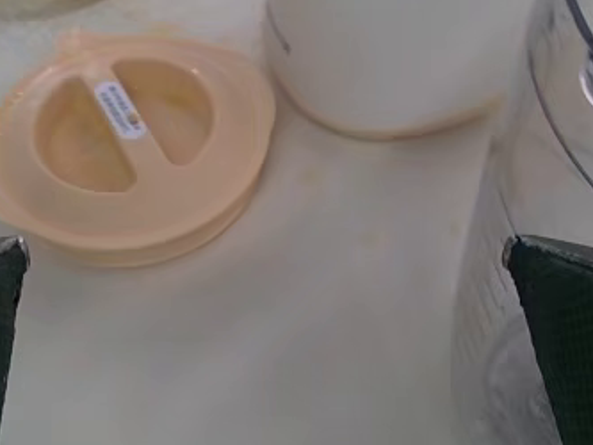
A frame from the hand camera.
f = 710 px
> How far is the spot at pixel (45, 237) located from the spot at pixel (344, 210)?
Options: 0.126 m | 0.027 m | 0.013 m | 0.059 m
0.126 m
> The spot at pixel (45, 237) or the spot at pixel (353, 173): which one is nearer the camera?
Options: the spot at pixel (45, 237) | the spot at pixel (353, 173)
the spot at pixel (45, 237)
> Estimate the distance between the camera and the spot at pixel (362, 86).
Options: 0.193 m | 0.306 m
0.306 m
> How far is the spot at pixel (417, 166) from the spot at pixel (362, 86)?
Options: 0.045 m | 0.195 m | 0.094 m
0.045 m
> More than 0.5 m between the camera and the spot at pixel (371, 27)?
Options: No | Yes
No
